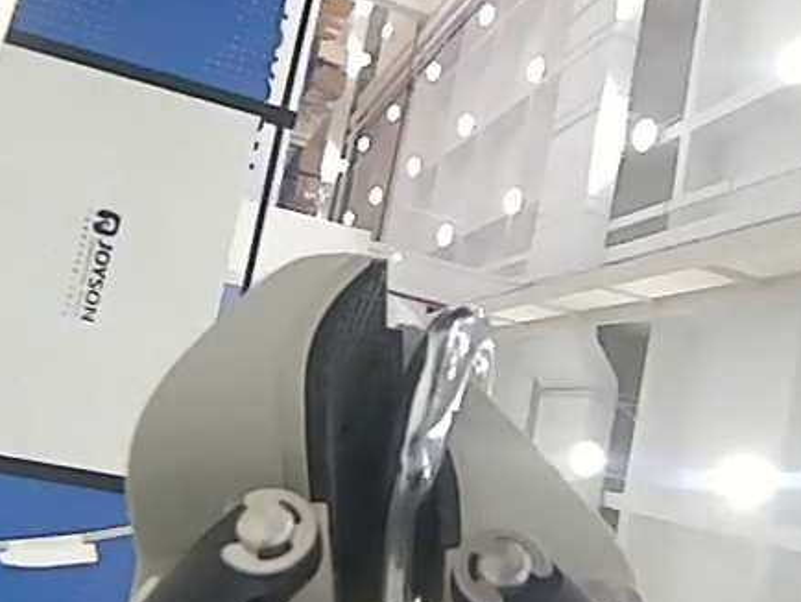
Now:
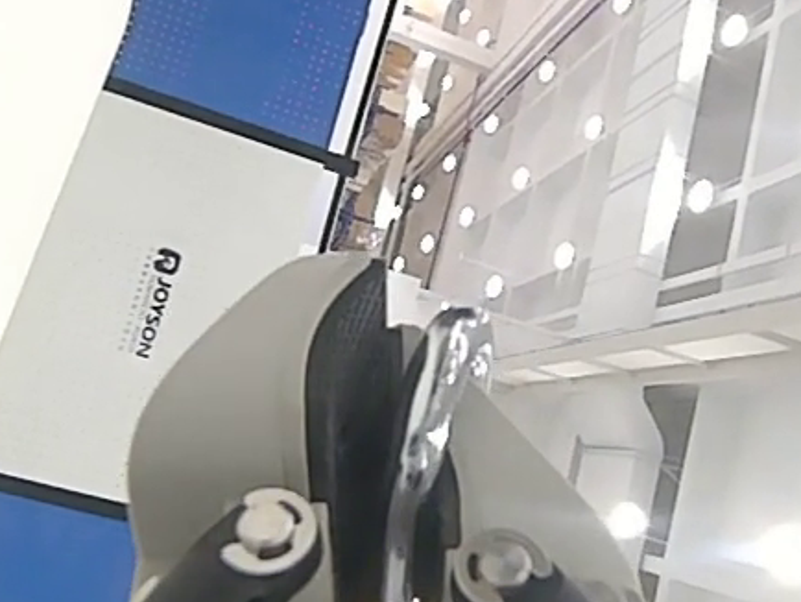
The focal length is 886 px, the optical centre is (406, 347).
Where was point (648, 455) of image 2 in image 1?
[603, 393]
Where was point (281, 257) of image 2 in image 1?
[234, 224]
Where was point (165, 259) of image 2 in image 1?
[104, 221]
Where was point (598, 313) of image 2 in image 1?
[549, 256]
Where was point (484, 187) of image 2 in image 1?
[429, 135]
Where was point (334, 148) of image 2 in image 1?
[273, 101]
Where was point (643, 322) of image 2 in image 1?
[593, 262]
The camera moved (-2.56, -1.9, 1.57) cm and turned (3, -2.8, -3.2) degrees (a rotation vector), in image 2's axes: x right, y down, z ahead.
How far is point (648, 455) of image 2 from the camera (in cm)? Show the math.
Match in image 1: (603, 393)
Lens distortion: small
Corrected for the turn = (603, 393) rotated by (-3, 2.8, 3.2) degrees = (646, 453)
Shift in x = 646 - 648 = -2 px, too small to triangulate
Depth ≈ 957.7 cm
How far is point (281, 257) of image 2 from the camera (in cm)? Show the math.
Match in image 1: (234, 224)
Lens distortion: small
Corrected for the turn = (234, 224) rotated by (-3, 2.8, 3.2) degrees = (285, 264)
Shift in y = 264 - 257 = 7 px, too small to triangulate
Depth ≈ 333.3 cm
